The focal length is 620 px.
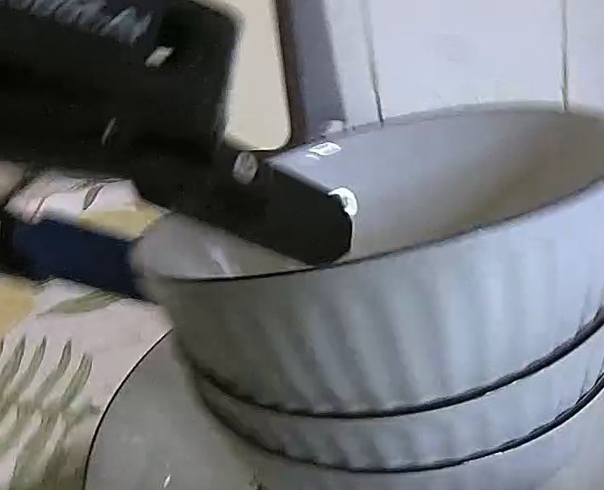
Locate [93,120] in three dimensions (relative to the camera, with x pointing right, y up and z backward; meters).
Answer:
(-0.034, 0.022, -0.099)

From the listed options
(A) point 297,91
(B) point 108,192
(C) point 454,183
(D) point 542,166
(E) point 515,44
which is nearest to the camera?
(D) point 542,166

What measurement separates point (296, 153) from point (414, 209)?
42 millimetres

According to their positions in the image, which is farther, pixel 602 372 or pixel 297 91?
pixel 297 91

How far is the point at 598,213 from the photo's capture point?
10.7 cm

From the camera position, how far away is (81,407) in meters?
0.311

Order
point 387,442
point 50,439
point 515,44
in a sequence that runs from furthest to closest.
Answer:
point 515,44, point 50,439, point 387,442

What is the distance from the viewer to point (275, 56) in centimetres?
47.2

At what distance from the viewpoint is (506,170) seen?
6.99 inches

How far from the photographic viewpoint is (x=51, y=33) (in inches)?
3.36

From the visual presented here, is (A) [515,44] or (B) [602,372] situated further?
(A) [515,44]

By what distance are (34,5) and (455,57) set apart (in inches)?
16.72

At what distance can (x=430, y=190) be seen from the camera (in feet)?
0.631

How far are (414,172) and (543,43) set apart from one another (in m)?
0.297

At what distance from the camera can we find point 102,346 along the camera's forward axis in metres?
0.351

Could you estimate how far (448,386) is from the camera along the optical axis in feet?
0.369

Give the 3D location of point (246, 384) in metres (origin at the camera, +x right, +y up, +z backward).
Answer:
(-0.012, -0.028, -0.126)

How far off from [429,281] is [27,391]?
0.305 m

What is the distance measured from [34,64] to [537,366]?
0.341 ft

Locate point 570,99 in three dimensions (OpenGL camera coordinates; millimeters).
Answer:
(195, 117, -436)

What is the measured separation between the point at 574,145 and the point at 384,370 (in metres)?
0.088

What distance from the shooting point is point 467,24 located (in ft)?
1.461
